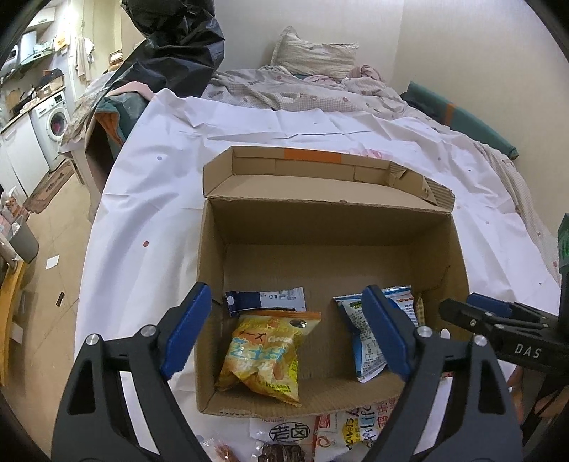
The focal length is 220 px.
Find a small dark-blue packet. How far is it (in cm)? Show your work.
Pixel: (263, 300)
Endpoints: (225, 304), (305, 298)
Size in the image = √((305 − 225)² + (304 − 298)²) = 80 px
Actual size ≈ 9.2 cm
Distance = focal length × actual size / size in the image = 220 × 9.2 / 80 = 25.3 cm
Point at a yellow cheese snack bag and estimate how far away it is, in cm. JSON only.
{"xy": [265, 355], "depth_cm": 16.3}
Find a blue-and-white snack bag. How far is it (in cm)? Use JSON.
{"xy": [366, 338], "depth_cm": 20.3}
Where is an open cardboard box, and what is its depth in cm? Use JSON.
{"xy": [327, 227], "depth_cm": 23.9}
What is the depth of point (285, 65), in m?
1.124
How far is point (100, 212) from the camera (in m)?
0.268
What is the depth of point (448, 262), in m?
0.216
